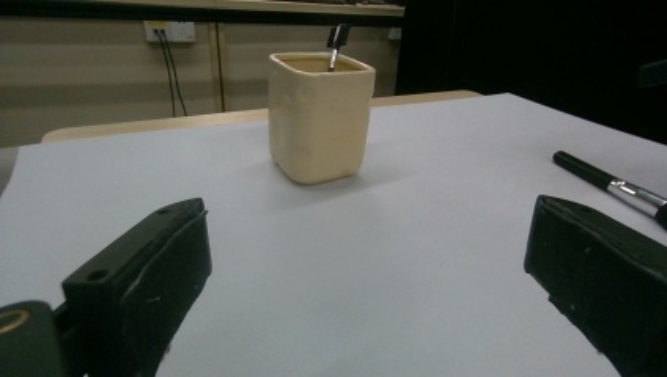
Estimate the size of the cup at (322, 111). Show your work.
True size ~ 13.3 cm
Endpoints: (322, 54), (322, 181)
Size in pixels = 181 - 54 = 127 px
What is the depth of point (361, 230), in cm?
28.3
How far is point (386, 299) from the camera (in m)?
0.223
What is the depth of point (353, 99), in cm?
30.1
